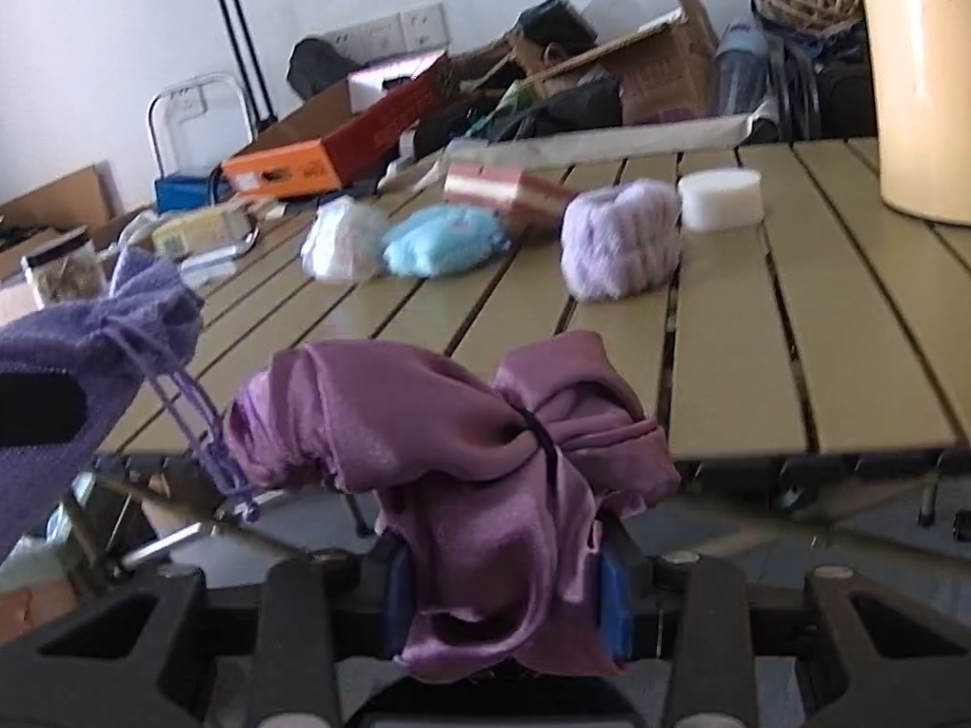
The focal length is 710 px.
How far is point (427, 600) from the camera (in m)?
0.115
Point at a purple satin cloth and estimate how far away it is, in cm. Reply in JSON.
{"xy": [466, 434], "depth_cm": 11.8}
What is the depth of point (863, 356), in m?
0.287
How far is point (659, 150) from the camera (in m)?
0.765
